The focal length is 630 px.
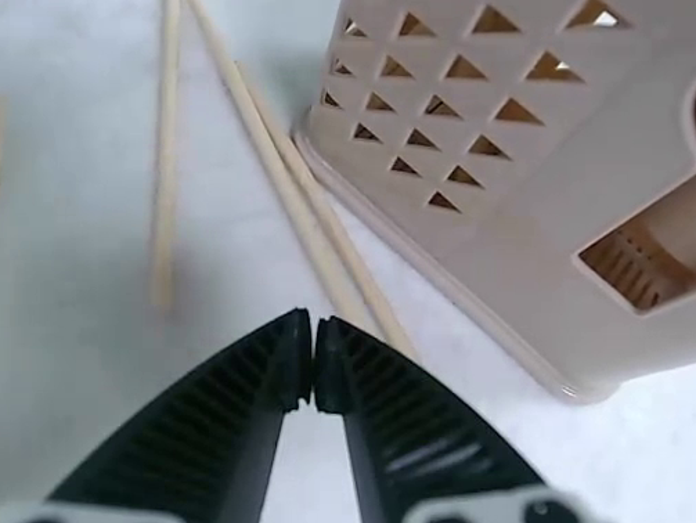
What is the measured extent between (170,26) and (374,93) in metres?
0.104

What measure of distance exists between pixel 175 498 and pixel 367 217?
15.2 centimetres

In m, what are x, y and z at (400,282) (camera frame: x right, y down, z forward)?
(0.019, 0.008, 0.222)

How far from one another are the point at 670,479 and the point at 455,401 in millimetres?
155

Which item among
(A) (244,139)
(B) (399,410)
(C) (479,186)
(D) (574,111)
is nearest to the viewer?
(B) (399,410)

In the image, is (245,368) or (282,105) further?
(282,105)

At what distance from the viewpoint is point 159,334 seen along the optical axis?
195 mm

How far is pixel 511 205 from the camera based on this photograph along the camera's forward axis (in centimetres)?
17.5

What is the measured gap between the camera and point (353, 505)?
0.191 meters

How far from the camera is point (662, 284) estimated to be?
0.168m

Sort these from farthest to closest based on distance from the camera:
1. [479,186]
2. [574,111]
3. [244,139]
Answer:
[244,139] > [479,186] > [574,111]

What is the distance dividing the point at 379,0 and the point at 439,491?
12.1cm

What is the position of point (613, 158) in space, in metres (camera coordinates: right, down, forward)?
(0.059, -0.023, 0.141)

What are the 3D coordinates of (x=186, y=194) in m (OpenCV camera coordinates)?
(-0.056, -0.023, 0.215)

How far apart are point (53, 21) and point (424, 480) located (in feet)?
0.723

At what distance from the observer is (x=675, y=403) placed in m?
0.231

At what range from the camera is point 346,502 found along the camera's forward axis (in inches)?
7.52

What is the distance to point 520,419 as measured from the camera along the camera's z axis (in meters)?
0.214

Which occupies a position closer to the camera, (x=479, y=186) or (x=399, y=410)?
(x=399, y=410)

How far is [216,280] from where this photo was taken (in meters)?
0.206

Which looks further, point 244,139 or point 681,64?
point 244,139

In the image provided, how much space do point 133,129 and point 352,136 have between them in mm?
78

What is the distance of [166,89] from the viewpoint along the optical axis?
229 mm
